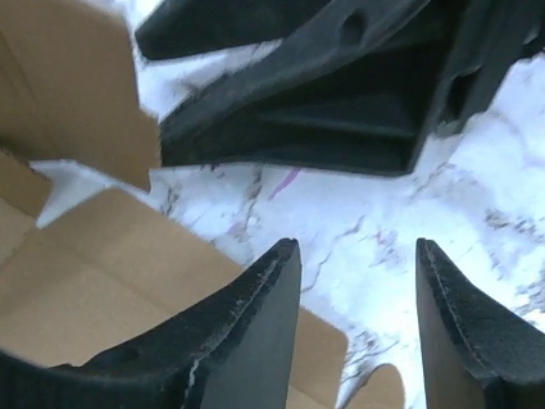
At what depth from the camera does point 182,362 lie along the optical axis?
0.07 metres

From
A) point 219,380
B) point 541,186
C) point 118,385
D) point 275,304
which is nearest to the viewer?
point 118,385

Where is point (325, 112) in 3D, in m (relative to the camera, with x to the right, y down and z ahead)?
(0.015, -0.027, 0.160)

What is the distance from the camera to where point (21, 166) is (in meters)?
0.20

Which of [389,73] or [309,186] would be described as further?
[309,186]

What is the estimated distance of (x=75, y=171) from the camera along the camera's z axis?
221mm

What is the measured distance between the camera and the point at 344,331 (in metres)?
0.23

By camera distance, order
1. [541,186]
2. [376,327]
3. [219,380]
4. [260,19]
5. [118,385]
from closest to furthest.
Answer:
[118,385] → [219,380] → [260,19] → [376,327] → [541,186]

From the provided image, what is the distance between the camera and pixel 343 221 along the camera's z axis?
241 mm

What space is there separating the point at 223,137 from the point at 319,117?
1.15 inches

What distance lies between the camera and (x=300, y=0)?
186 mm

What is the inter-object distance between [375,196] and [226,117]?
107mm

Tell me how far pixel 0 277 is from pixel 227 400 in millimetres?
154

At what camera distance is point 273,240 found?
0.23 m

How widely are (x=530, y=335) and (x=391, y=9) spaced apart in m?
0.07

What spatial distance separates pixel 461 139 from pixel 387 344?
0.346 feet

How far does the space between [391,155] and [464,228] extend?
97 millimetres

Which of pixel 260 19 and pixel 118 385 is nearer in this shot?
pixel 118 385

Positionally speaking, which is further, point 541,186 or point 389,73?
point 541,186

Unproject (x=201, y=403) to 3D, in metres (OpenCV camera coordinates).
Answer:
(-0.008, 0.023, 0.069)

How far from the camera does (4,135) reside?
18.5cm

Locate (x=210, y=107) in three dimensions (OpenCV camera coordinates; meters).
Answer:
(-0.016, -0.027, 0.158)

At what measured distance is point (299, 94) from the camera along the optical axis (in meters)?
0.15
